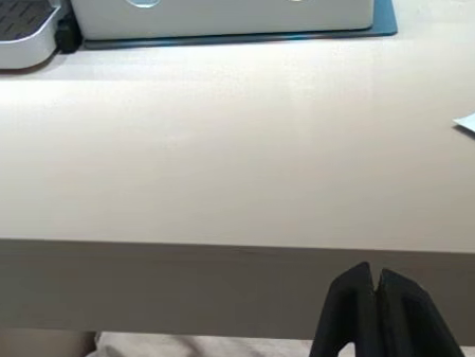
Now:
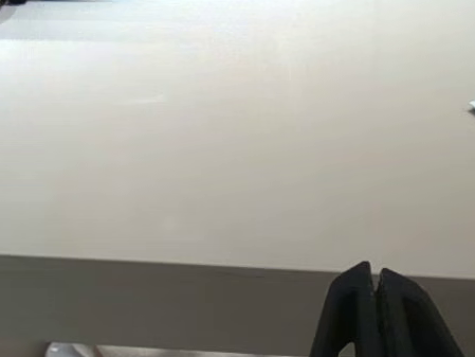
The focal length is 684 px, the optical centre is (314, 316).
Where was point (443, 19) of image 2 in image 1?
[431, 58]
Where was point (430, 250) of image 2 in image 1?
[419, 232]
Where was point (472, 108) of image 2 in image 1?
[455, 124]
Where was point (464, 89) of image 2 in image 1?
[449, 110]
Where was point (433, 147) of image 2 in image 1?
[422, 155]
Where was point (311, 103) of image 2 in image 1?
[319, 124]
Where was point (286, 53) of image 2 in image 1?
[297, 86]
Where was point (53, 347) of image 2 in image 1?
out of view
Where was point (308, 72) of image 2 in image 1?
[316, 100]
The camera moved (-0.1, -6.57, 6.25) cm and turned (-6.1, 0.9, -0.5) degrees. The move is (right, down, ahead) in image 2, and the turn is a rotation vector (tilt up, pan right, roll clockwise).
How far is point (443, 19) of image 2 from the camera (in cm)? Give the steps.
Match in image 1: (431, 58)
Lens distortion: small
Corrected for the turn = (431, 58) rotated by (6.1, -0.9, 0.5) degrees = (428, -27)
Shift in y = -27 - 19 = -46 px
Pixels from centre = -27 - 316 = -343 px
Depth = (focal length * move down - pixels from centre * move ahead) / shift = (684 * (-6.57) - (-343) * 6.25) / (-46) = (-4493.88 - (-2143.75)) / (-46) = -2350.13 / (-46) = 51.1 cm
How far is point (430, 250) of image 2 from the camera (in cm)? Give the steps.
Match in image 1: (419, 232)
Lens distortion: small
Corrected for the turn = (419, 232) rotated by (6.1, -0.9, 0.5) degrees = (411, 158)
Shift in y = 158 - 250 = -92 px
Pixels from centre = 158 - 316 = -158 px
Depth = (focal length * move down - pixels from centre * move ahead) / shift = (684 * (-6.57) - (-158) * 6.25) / (-92) = (-4493.88 - (-987.5)) / (-92) = -3506.38 / (-92) = 38.1 cm
